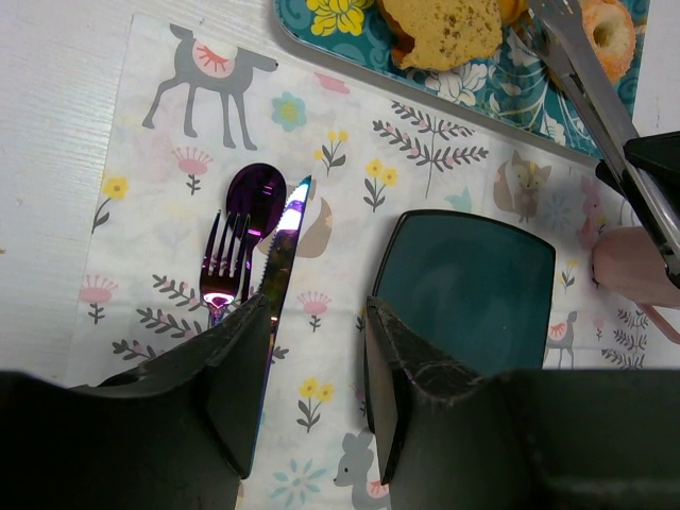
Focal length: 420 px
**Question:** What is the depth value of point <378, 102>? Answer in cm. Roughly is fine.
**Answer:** 32 cm

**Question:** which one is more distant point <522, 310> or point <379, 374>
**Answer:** point <522, 310>

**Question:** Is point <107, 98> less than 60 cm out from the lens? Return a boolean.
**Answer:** true

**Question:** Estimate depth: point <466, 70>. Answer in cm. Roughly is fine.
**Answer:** 35 cm

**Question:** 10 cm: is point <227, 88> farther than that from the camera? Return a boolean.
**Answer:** true

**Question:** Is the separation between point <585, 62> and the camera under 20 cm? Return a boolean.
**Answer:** false

